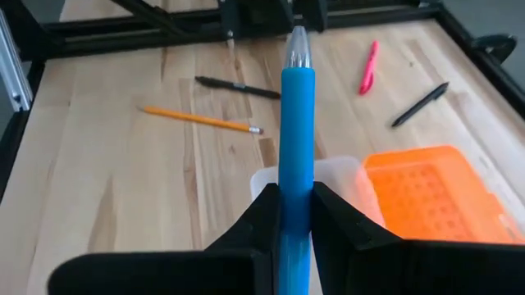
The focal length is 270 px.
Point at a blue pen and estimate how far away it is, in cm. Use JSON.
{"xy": [298, 77], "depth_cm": 9.5}
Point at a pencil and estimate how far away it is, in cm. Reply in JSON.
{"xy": [156, 111], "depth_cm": 38.4}
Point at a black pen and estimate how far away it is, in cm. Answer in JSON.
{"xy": [440, 90], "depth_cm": 42.2}
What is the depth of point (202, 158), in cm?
34.9
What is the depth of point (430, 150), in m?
0.34
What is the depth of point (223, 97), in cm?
40.6
